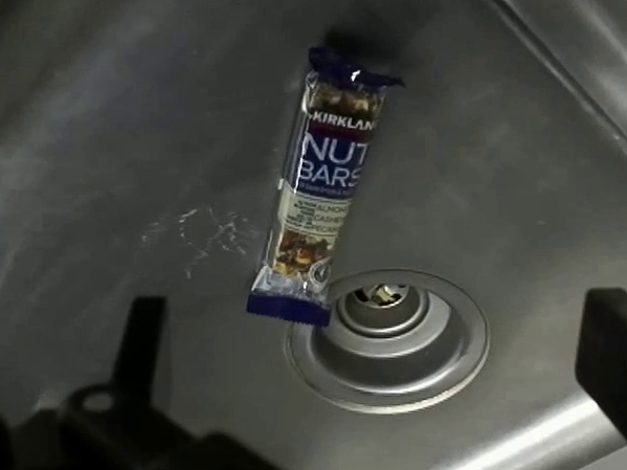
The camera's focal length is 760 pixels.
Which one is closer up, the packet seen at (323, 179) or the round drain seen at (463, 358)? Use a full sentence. Measured from the camera, the closer of the packet seen at (323, 179) and the round drain seen at (463, 358) is the packet.
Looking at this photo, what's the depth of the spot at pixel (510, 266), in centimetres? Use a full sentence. The distance between the lens and the spot at pixel (510, 266) is 41.7 centimetres.
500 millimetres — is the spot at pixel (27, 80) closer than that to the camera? yes
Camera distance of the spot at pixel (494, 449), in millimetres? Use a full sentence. The spot at pixel (494, 449) has a depth from the camera of 502 millimetres.
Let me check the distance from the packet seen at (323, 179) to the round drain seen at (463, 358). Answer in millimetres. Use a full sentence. The distance separating the packet seen at (323, 179) and the round drain seen at (463, 358) is roughly 169 millimetres.
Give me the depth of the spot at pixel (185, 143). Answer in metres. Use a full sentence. The spot at pixel (185, 143) lies at roughly 0.362 metres from the camera.
